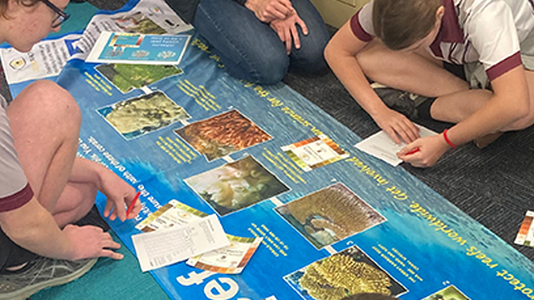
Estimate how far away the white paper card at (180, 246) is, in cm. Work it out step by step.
Endpoints: (136, 255), (224, 230)
True size ≈ 22.9 cm
Size in the image = sqrt((224 - 136)^2 + (255 - 230)^2) = 91 px
Focal length ≈ 840 px
Depth = focal length * true size / size in the image = 840 * 22.9 / 91 = 211.4 cm
